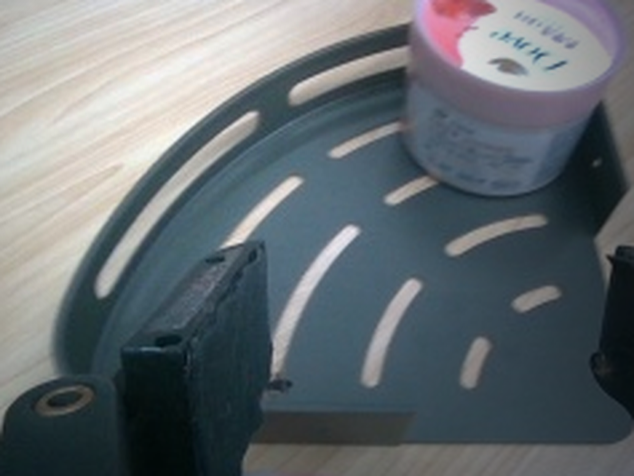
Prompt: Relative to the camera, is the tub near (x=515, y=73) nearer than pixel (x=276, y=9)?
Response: yep

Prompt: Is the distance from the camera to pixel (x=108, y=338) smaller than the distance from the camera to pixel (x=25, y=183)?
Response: yep

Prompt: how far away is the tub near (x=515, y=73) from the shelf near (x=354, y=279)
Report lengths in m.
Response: approximately 0.111 metres

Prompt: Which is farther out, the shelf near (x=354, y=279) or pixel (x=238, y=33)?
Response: pixel (x=238, y=33)

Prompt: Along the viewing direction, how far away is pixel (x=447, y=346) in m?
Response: approximately 0.241 metres

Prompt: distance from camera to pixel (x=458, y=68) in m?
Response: approximately 0.238 metres

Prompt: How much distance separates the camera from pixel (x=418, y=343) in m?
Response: approximately 0.242 metres

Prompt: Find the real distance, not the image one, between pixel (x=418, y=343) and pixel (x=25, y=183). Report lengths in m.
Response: approximately 0.201 metres

